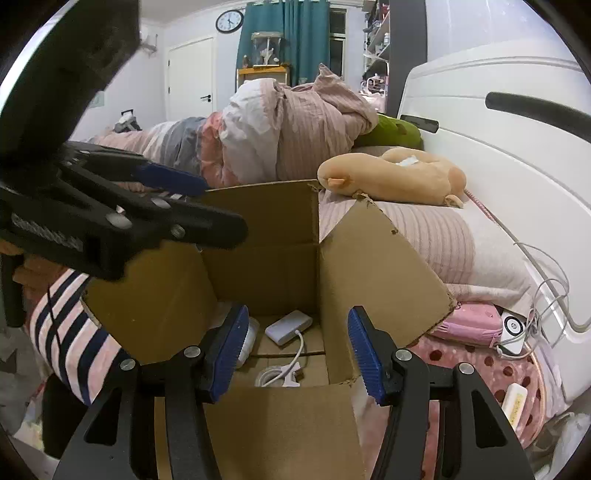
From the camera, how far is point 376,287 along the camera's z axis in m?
0.140

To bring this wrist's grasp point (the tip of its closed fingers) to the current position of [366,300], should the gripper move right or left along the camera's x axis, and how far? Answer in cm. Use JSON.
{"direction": "right", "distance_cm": 4.6}

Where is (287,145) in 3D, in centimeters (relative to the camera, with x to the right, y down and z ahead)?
(-2.2, -29.1, 57.5)

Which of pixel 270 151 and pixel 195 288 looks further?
pixel 270 151

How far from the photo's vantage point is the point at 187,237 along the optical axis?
89mm

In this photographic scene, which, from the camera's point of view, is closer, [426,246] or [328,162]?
[426,246]

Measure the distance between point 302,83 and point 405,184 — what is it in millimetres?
2655

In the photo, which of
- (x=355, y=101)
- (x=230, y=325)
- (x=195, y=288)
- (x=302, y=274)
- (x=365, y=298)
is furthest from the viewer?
(x=355, y=101)

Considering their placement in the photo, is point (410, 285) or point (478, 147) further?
point (478, 147)

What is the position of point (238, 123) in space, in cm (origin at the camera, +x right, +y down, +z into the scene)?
(-15.6, -35.2, 53.5)

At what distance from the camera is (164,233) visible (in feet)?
0.254

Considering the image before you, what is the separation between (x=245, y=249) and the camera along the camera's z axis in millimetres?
239

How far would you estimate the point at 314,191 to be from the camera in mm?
206

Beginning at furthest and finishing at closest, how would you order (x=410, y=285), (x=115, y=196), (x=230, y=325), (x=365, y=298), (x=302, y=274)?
(x=302, y=274)
(x=365, y=298)
(x=410, y=285)
(x=230, y=325)
(x=115, y=196)

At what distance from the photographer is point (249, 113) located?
0.519 m

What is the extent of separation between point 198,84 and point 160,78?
2.304 feet

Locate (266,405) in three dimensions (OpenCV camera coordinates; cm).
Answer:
(-1.5, 8.2, 10.1)

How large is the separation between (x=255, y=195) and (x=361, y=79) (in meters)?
3.001

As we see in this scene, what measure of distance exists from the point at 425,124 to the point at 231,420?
1.101 meters

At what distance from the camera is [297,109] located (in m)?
0.530

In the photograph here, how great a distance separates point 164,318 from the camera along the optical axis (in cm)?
16.1

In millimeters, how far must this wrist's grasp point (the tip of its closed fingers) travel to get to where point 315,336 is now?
147

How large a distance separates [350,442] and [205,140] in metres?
0.736

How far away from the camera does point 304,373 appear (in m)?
0.222

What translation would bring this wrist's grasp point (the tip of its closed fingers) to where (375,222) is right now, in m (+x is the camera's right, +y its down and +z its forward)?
(0.062, -0.060, 0.041)

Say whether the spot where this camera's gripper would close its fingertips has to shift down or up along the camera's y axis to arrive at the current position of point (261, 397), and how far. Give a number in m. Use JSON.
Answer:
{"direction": "down", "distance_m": 0.043}

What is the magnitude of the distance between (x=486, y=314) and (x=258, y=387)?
1.014ft
